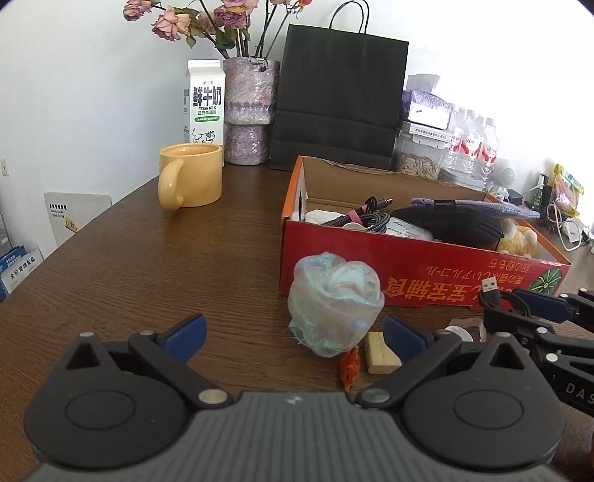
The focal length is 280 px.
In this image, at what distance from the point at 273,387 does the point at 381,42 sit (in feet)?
1.975

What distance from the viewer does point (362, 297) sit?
0.536 feet

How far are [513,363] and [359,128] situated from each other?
0.542 m

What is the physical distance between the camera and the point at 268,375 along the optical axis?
165 millimetres

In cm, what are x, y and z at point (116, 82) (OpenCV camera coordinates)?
(-52.5, -48.5, 58.0)

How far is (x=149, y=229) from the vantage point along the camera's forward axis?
12.11 inches

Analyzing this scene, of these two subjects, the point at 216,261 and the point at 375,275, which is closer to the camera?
the point at 375,275

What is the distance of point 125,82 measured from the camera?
1.906ft

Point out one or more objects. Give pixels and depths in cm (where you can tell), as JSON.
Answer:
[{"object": "black paper bag", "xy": [339, 96], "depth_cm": 49.9}, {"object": "small orange wrapper", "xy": [349, 367], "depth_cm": 16.2}, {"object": "little tan block", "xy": [380, 352]}, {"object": "milk carton", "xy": [205, 102], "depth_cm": 46.8}, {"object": "brown table", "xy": [130, 267], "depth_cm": 24.3}, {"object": "yellow mug", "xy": [191, 178], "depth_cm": 34.7}]

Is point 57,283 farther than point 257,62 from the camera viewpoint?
No

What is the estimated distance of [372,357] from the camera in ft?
0.556

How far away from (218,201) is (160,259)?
0.532ft

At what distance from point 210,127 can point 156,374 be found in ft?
1.737

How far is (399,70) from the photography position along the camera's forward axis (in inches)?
17.58

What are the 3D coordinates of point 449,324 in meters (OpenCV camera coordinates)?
(0.136, 0.067, 0.210)

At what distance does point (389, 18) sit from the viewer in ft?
1.537

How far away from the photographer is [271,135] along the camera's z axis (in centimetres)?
57.9

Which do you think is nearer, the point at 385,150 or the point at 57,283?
the point at 57,283
